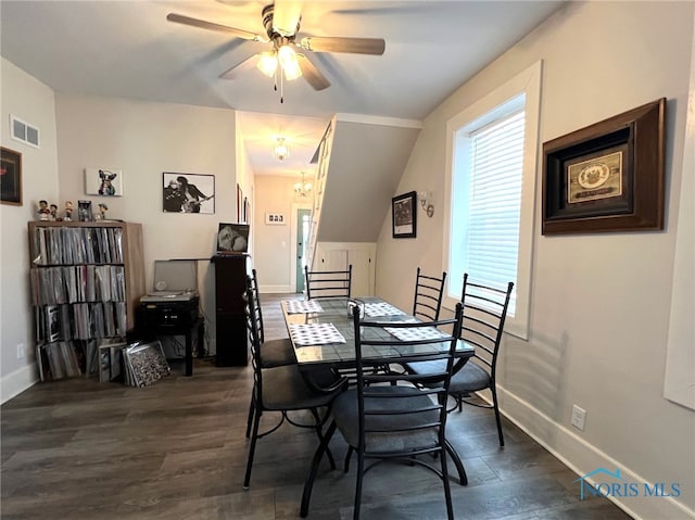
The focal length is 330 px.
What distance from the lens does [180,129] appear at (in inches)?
128

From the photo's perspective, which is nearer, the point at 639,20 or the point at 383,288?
the point at 639,20

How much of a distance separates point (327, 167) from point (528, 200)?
235 cm

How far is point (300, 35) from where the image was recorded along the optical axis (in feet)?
7.01

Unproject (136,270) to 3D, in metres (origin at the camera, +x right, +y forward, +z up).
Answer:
(-1.98, 3.06, -0.10)

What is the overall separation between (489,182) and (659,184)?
1387 mm

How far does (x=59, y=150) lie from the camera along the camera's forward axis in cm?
302

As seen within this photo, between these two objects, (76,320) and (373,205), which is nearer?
(76,320)

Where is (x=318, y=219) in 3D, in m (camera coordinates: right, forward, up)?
(-0.40, 4.49, 0.55)

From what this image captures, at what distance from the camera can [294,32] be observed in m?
1.77

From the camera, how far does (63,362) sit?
9.36ft

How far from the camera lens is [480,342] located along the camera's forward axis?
8.63 feet

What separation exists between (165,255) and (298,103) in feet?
6.60

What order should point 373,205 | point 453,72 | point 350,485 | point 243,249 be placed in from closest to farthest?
point 350,485
point 453,72
point 243,249
point 373,205

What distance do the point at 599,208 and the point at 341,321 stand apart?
1.55 meters

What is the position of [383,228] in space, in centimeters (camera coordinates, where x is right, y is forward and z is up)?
(51, 462, 45)

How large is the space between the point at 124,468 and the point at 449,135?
134 inches

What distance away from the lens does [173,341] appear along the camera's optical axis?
3289 mm

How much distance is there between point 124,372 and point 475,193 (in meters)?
3.44

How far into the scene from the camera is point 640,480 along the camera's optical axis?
58.7 inches

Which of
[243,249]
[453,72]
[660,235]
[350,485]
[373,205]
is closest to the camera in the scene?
[660,235]

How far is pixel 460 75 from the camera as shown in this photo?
2.64 m

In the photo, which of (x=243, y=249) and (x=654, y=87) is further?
(x=243, y=249)
